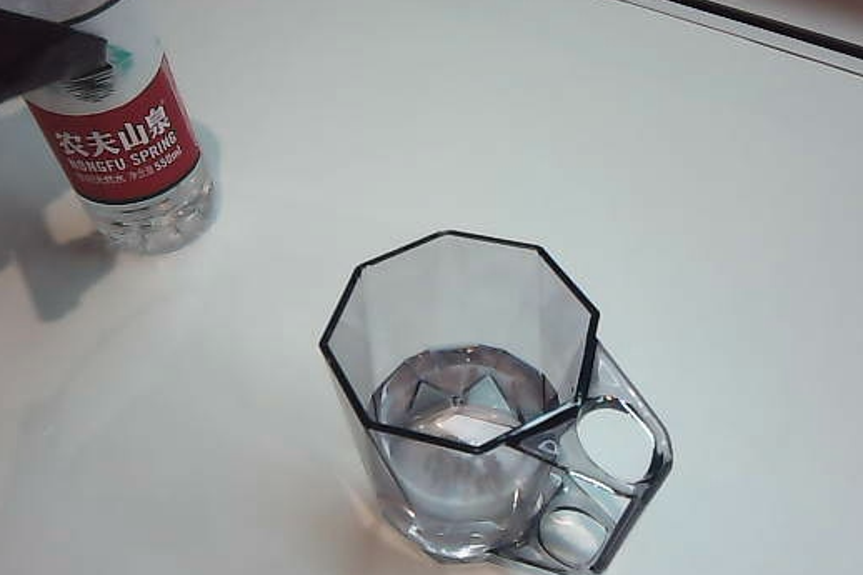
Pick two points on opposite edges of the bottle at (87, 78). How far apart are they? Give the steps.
Physical size ≈ 5.6 cm
Edges: (26, 101), (162, 50)
Size in pixels = √((162 - 26)² + (101 - 50)²) = 145 px
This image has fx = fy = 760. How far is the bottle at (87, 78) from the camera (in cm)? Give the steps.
Depth = focal length × physical size / size in pixels = 760 × 5.6 / 145 = 29.4 cm
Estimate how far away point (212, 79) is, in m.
0.469
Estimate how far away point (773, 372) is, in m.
0.330
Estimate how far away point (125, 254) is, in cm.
37.8
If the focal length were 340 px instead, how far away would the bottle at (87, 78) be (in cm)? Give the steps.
Depth = focal length × physical size / size in pixels = 340 × 5.6 / 145 = 13.1 cm
